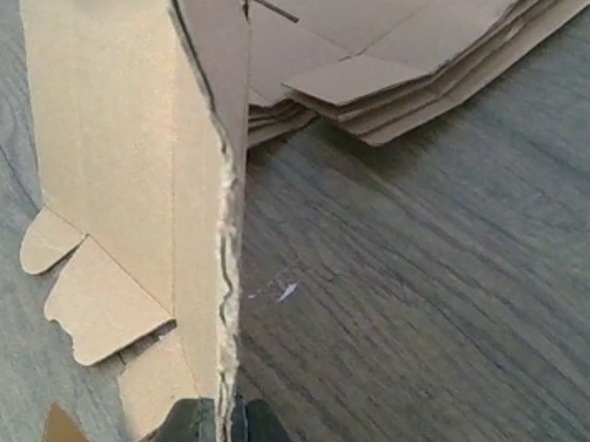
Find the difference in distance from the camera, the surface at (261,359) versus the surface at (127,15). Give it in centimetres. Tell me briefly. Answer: About 4.1 cm.
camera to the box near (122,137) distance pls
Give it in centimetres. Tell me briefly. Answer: 29.1 cm.
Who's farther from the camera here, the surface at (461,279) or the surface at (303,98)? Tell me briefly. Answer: I think the surface at (303,98).
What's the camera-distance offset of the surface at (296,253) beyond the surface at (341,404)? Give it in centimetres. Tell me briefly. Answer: Roughly 5.1 cm farther from the camera.
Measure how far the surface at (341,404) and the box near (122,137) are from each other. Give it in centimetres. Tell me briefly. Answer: 15.2 cm or so.
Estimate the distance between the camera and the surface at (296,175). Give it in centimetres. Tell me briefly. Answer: About 35.6 cm from the camera.
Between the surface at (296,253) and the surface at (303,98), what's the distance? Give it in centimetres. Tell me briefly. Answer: About 8.8 cm.
